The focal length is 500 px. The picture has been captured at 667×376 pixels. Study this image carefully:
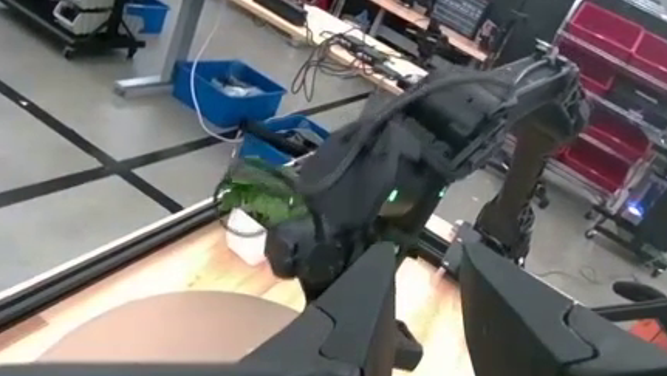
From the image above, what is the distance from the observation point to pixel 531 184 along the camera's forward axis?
0.676 meters

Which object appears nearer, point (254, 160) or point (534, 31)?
point (254, 160)

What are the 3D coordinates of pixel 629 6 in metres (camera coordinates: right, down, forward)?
(2.472, -1.518, 3.915)

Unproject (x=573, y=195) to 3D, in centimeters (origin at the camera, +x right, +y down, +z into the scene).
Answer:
(215.7, 6.9, 430.0)

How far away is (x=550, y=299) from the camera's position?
0.074 metres

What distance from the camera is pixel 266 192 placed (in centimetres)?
62.1

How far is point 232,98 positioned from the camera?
2805 mm

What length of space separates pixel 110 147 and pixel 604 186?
11.851 feet

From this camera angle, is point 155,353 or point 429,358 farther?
point 429,358

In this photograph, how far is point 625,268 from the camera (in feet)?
11.418

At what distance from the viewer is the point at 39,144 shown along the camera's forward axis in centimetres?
216.6

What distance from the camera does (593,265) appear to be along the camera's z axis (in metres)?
3.291

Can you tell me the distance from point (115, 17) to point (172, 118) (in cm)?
73.8

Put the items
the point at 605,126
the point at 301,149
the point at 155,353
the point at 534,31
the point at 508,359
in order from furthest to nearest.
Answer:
the point at 534,31 → the point at 605,126 → the point at 301,149 → the point at 155,353 → the point at 508,359

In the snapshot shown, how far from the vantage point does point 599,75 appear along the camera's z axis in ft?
12.992

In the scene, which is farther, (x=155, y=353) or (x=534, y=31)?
(x=534, y=31)

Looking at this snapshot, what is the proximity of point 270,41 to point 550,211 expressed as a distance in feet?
8.839

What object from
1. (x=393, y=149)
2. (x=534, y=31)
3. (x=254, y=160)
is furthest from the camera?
(x=534, y=31)

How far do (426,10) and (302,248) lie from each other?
4.792m

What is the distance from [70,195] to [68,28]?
4.354 ft

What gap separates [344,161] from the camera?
326 mm

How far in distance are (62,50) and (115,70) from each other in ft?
0.943

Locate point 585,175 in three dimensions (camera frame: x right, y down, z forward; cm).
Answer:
(212.3, -10.4, 401.1)
